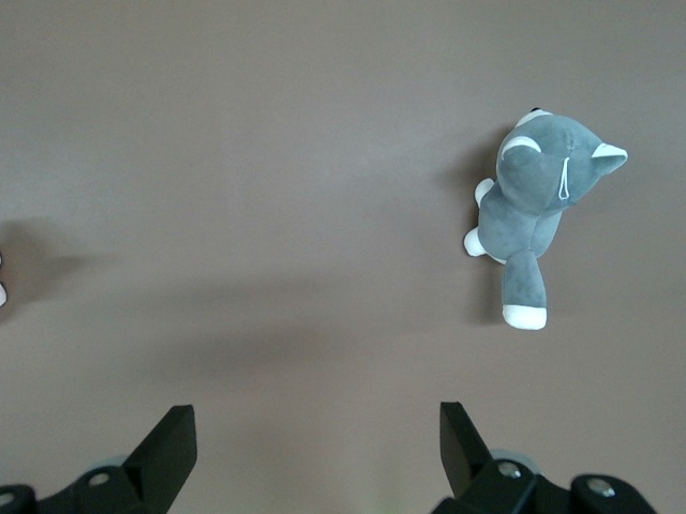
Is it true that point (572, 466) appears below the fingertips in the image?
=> yes
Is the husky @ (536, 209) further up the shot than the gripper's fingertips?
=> yes
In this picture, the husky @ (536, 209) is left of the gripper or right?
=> right
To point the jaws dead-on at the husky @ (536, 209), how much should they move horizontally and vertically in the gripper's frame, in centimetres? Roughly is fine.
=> right 24, then up 8
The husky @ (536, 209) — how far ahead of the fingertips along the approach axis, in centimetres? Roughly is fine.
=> 34
